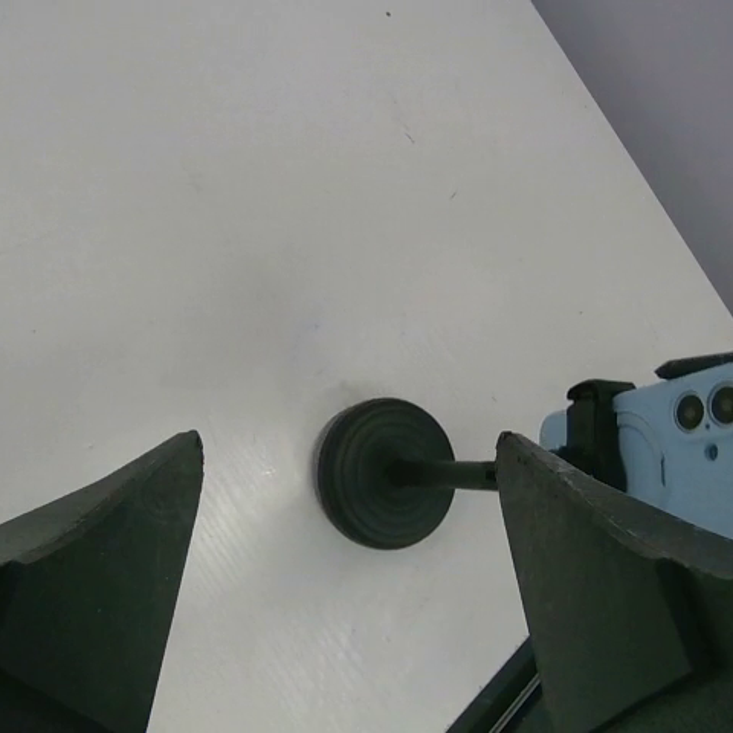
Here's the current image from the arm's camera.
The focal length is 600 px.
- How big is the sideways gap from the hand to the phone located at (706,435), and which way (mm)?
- Something like 133 mm right.
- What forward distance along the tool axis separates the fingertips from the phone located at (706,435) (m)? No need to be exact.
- The phone located at (706,435): 0.04 m.
